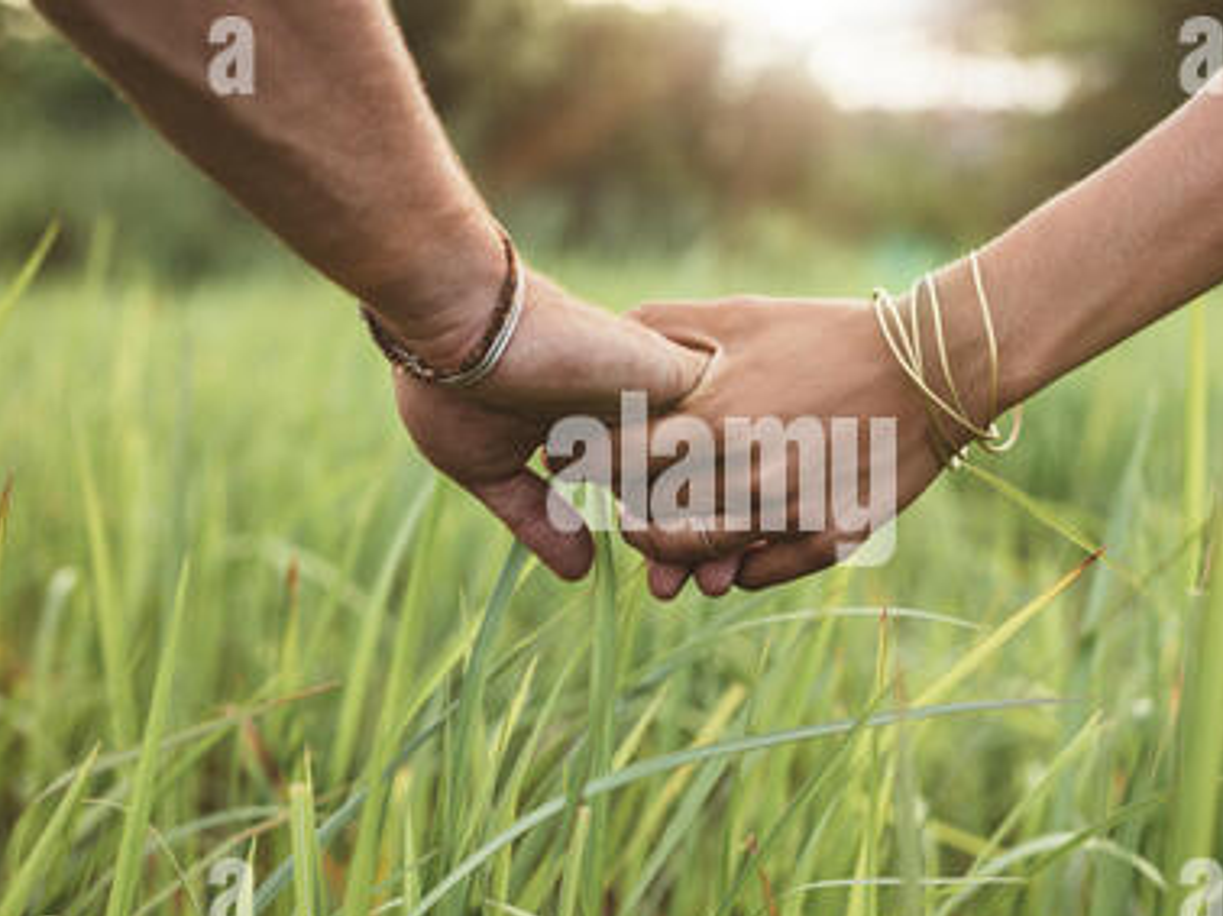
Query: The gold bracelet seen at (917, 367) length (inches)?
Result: 2.5 in
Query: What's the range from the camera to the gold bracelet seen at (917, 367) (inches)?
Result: 26.6 in
